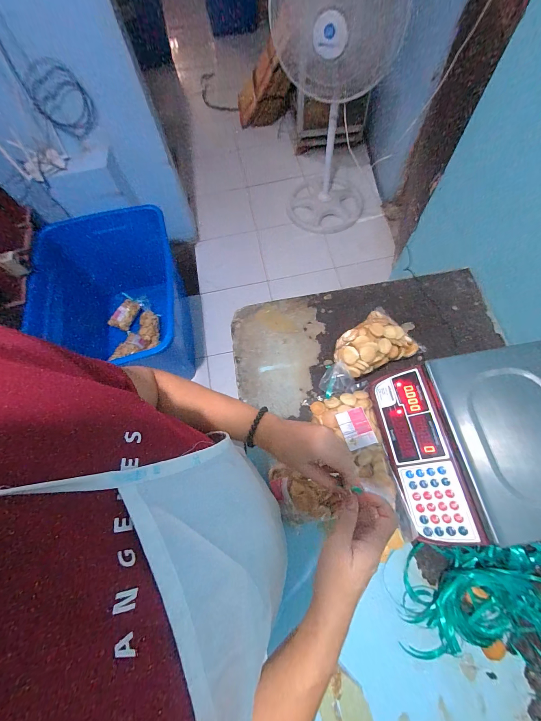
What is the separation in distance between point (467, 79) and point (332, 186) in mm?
763

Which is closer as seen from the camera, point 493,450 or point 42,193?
point 493,450

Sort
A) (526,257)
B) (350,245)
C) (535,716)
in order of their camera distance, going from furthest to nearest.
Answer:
(350,245), (526,257), (535,716)

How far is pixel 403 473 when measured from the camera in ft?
1.650

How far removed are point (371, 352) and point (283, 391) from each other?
0.652 ft

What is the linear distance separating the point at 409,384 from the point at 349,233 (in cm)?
152.0

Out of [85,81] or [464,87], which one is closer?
[85,81]

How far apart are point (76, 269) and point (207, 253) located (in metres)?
0.718

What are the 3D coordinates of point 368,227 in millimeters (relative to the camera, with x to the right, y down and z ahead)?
(616, -831, 1766)

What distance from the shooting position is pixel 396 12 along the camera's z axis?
1036mm

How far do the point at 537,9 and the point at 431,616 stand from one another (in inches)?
41.01

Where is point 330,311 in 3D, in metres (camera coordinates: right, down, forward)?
(0.145, -0.119, 0.684)

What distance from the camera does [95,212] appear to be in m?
1.330

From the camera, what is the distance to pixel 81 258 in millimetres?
1429

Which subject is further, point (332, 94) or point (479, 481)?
point (332, 94)

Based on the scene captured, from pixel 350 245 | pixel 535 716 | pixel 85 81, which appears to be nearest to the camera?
pixel 535 716

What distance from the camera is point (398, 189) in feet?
5.898

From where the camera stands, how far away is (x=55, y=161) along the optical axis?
3.820ft

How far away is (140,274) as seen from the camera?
1.538 metres

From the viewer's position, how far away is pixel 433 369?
1.700 ft

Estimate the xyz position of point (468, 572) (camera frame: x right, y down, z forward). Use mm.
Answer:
(317, 342, 449)

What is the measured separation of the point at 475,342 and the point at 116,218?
153.0 cm

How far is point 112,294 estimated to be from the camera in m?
1.545
